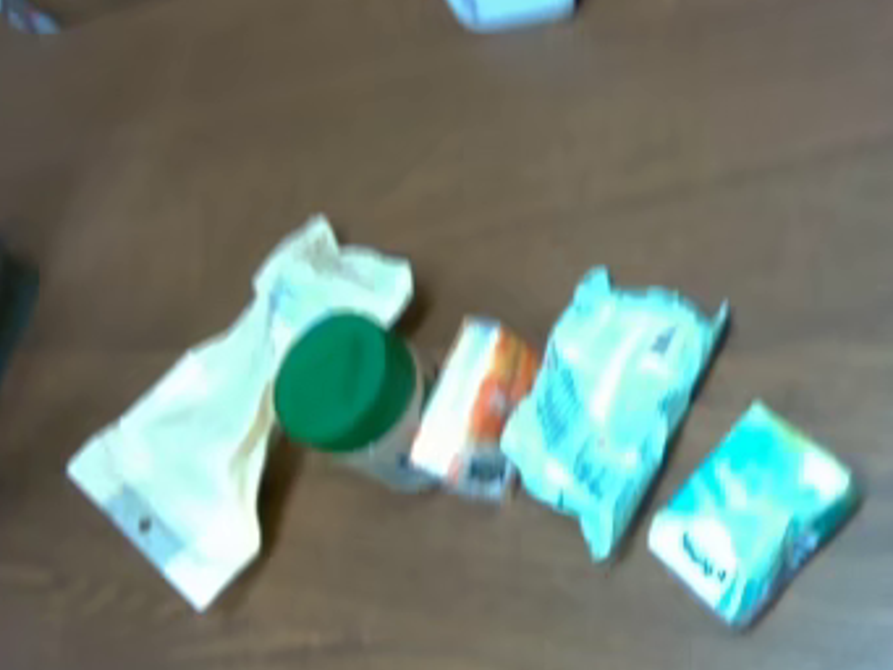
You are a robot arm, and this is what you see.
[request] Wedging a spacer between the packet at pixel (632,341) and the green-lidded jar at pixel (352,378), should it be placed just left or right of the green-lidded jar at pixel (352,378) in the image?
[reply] right
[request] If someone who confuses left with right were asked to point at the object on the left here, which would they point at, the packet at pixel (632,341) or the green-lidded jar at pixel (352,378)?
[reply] the packet
